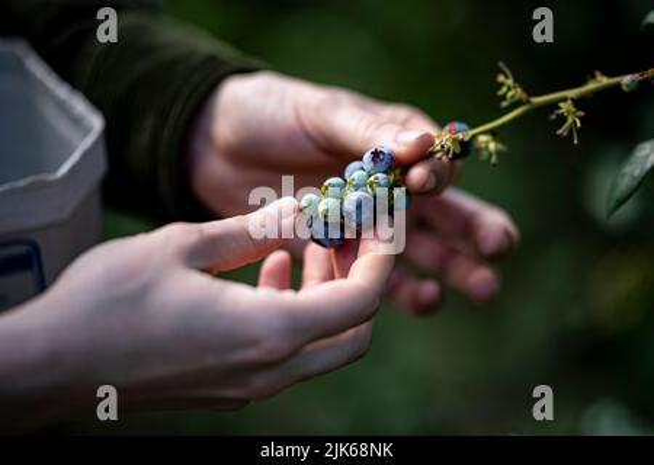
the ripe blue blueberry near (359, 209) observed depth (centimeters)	50.6
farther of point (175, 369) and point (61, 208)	point (61, 208)
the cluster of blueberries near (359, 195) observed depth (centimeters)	50.5
